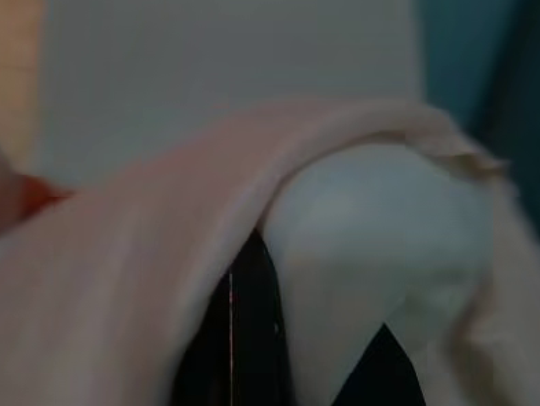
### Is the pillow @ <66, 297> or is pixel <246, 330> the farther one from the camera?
The pillow @ <66, 297>

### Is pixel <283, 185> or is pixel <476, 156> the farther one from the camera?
Pixel <476, 156>

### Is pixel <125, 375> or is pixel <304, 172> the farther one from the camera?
Pixel <304, 172>

